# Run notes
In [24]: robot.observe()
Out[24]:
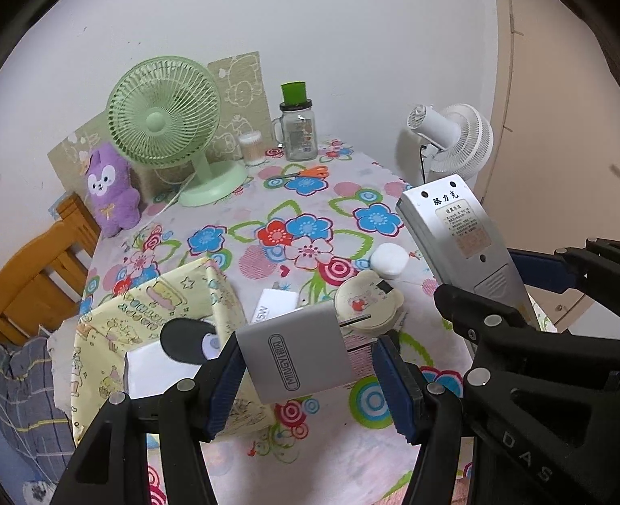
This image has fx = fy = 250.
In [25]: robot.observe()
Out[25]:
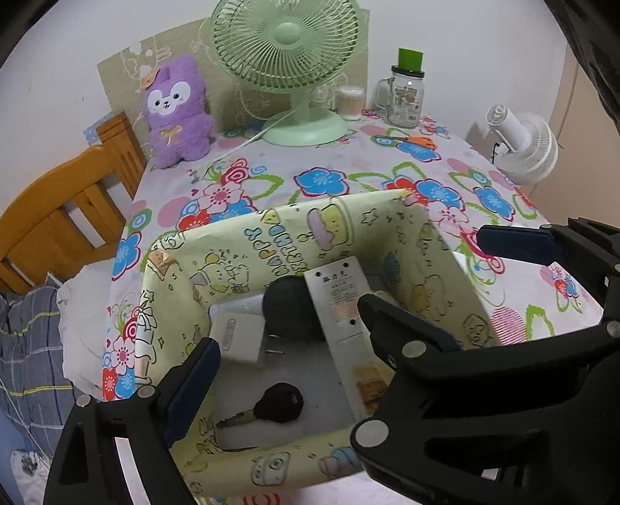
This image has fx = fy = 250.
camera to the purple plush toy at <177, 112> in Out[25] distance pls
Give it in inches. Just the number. 13.8
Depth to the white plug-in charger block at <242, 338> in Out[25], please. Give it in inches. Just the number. 6.9
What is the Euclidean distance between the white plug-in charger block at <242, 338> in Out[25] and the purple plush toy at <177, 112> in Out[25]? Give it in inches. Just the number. 16.3
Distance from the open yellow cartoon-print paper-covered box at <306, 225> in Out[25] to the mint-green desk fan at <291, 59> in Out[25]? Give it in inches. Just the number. 10.6
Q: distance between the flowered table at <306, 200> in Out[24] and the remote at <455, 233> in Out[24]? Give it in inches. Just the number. 13.8
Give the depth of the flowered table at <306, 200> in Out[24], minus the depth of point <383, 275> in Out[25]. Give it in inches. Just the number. 8.8
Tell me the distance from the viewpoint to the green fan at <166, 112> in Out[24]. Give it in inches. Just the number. 11.7
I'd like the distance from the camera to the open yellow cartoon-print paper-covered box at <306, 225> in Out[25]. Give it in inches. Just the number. 6.9
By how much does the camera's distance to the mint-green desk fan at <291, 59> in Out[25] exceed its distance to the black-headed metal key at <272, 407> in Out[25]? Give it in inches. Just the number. 4.4
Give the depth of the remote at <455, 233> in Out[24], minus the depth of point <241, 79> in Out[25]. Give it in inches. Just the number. -7.5
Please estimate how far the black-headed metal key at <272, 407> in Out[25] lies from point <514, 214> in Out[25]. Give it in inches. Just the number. 17.0
